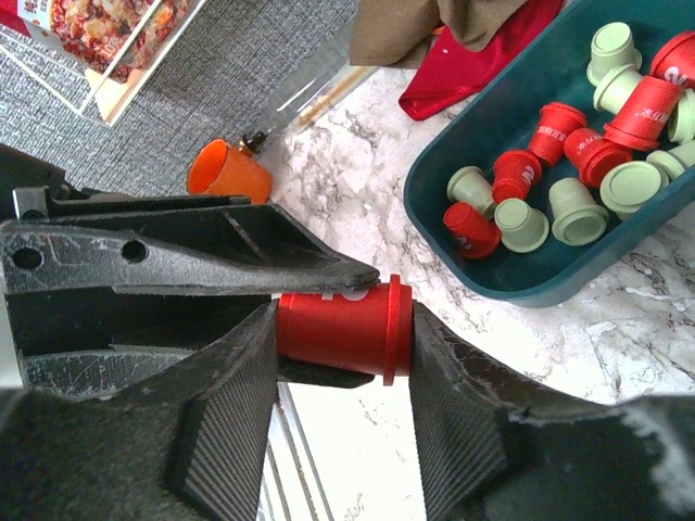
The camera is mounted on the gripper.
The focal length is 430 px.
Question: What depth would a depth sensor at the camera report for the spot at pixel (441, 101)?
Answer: 44.2 centimetres

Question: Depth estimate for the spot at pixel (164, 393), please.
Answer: 7.5 centimetres

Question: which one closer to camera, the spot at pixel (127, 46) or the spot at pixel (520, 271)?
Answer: The spot at pixel (520, 271)

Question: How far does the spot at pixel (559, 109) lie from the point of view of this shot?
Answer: 32.5 centimetres

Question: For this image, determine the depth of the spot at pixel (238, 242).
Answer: 16.2 centimetres

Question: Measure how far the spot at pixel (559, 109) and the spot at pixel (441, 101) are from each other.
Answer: 14.3 centimetres

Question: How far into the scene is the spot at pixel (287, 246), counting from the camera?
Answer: 17.0 centimetres

